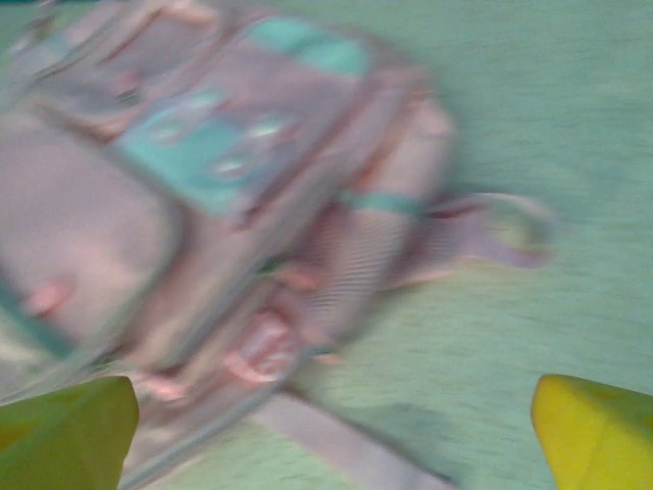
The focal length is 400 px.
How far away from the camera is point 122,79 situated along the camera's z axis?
31.9cm

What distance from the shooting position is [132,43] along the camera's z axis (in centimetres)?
34.5

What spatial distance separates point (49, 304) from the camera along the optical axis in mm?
216

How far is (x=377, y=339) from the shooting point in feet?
0.868

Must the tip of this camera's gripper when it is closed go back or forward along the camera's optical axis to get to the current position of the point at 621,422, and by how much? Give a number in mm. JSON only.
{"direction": "back", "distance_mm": 26}

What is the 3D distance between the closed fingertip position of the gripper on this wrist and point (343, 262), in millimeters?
133

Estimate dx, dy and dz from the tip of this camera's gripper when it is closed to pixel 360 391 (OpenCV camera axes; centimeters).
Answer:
(1.9, 5.6, 16.1)

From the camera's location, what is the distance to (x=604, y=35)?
1.072 ft

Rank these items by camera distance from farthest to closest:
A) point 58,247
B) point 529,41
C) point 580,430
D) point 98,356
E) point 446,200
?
point 529,41 > point 446,200 > point 58,247 > point 98,356 > point 580,430

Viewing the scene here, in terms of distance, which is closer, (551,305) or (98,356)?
(98,356)

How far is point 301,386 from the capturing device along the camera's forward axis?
0.262 meters

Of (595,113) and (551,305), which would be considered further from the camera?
(595,113)

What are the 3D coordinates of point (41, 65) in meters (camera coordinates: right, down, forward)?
(-0.252, -0.161, 0.347)

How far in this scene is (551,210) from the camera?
0.278 m

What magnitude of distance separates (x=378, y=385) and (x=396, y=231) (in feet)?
0.327

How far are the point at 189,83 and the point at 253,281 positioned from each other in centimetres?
17.3

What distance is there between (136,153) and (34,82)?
16.4 cm

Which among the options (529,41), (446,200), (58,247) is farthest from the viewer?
(529,41)

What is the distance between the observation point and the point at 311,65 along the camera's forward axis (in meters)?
0.280

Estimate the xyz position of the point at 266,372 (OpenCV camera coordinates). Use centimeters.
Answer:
(-3.3, 6.6, 21.3)

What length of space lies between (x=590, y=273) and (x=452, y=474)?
154 millimetres

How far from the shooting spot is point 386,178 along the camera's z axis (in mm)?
243

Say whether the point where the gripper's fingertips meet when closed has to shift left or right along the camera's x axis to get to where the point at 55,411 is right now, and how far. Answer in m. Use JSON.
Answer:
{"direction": "left", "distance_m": 0.052}

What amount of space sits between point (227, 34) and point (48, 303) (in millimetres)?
238

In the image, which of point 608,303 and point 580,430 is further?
point 608,303

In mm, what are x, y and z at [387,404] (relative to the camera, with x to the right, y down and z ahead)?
(37, 97, 248)

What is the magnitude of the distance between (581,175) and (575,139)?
0.031 metres
